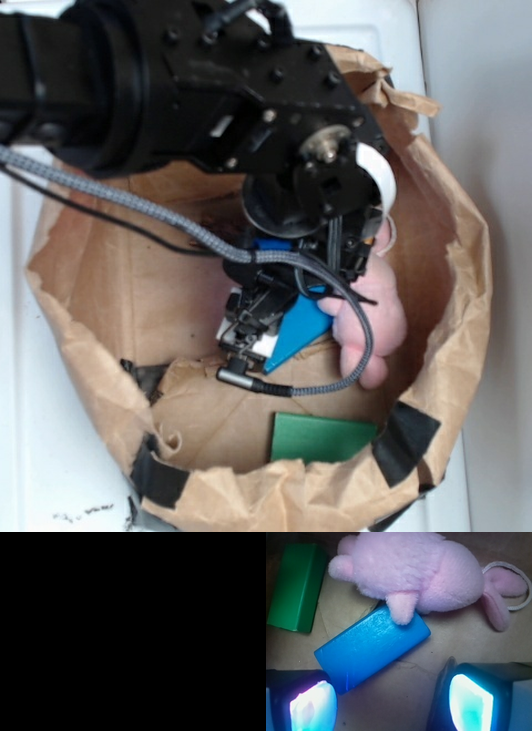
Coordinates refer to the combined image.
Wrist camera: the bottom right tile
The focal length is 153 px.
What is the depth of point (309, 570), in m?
0.101
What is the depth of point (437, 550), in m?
0.063
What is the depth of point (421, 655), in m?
0.096
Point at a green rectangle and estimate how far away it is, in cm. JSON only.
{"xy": [294, 586], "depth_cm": 10.2}
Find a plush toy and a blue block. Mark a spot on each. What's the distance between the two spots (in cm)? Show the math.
Plush toy: at (414, 572), depth: about 6.2 cm
Blue block: at (373, 646), depth: about 8.3 cm
Gap across the image: about 3.8 cm
Depth gap = 8.3 - 6.2 = 2.1 cm
Total distance = sqrt(gap across the image^2 + depth gap^2) = sqrt(3.8^2 + 2.1^2) = 4.3 cm
